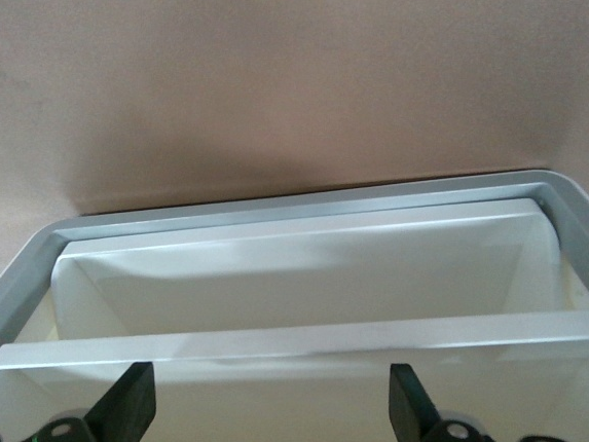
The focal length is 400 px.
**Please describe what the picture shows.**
The picture shows a close view of an open, white, box-like compartment with a grey rim against a plain brownish surface, with two black gripper fingers at the lower edge.

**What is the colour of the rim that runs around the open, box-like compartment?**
The rim is grey.

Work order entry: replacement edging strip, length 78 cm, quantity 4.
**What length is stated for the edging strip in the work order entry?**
78 cm

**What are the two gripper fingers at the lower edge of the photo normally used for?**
They are normally used for grasping and holding objects.

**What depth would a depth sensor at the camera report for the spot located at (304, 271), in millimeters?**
227 millimetres

